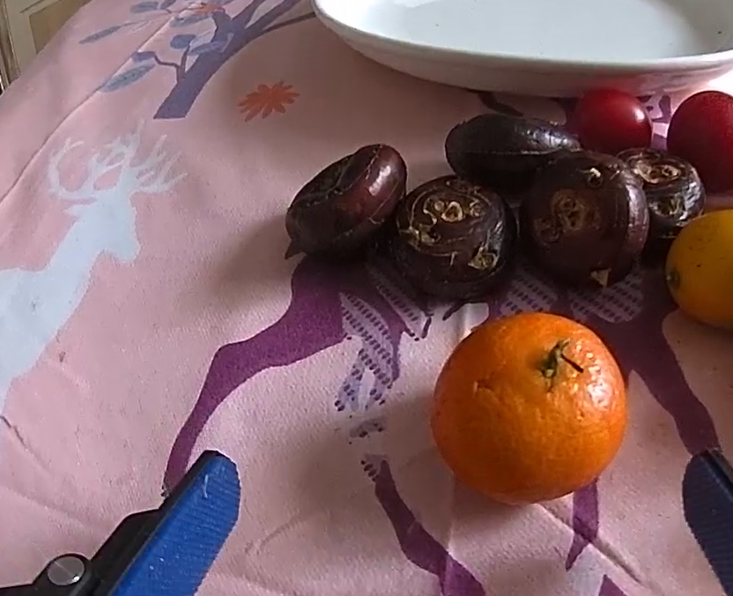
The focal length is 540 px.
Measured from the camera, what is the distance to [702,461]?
0.090 m

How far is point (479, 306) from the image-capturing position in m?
0.165

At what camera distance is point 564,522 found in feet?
0.390

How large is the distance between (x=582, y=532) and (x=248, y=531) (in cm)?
8.7

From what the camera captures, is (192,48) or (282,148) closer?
(282,148)

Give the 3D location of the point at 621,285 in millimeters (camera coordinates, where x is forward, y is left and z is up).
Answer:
(159, -81, 4)

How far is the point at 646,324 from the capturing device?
14.8 centimetres

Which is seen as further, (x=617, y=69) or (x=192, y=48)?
(x=192, y=48)

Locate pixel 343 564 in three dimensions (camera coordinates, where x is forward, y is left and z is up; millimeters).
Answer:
(124, 8, -66)

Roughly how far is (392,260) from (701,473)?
0.120m

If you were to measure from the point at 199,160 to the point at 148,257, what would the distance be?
6.0 cm

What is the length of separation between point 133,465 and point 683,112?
223 millimetres

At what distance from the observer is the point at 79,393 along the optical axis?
0.569 ft

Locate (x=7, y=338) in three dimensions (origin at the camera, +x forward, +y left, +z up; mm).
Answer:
(196, 156, -16)

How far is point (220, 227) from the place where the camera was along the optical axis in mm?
211

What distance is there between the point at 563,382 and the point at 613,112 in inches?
4.96

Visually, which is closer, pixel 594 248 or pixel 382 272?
pixel 594 248

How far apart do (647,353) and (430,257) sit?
71 mm

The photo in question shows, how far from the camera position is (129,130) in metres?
0.278

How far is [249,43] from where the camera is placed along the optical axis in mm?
319

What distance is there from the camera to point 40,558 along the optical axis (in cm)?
13.7

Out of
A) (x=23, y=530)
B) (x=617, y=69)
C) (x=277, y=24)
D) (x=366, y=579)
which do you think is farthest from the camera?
(x=277, y=24)

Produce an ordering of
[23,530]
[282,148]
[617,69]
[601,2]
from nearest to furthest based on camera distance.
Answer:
1. [23,530]
2. [617,69]
3. [282,148]
4. [601,2]
